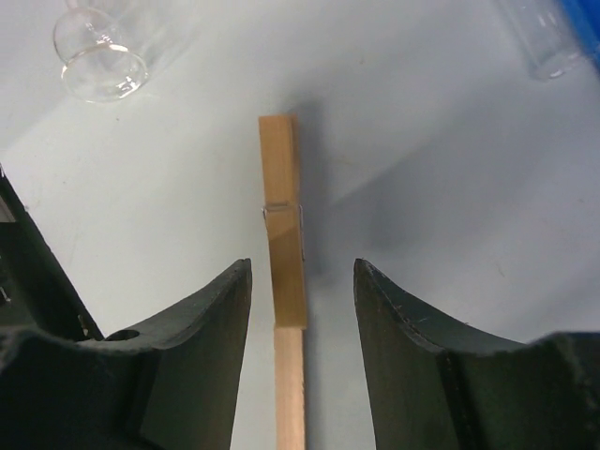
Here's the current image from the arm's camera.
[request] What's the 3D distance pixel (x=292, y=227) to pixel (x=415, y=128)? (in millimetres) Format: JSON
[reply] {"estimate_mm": 70}
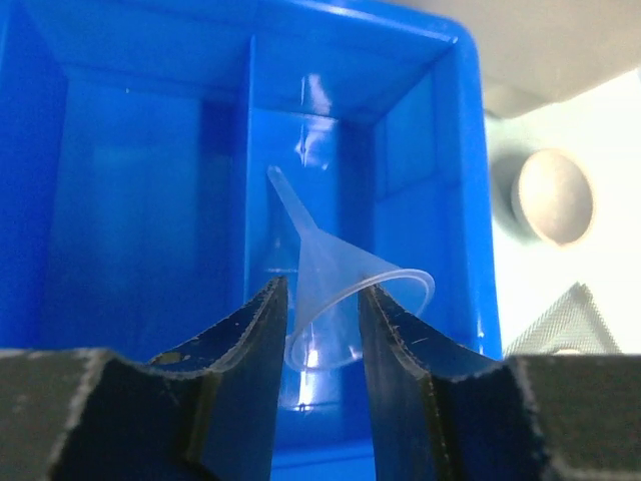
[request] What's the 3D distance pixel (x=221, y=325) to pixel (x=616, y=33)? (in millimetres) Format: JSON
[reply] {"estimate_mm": 208}
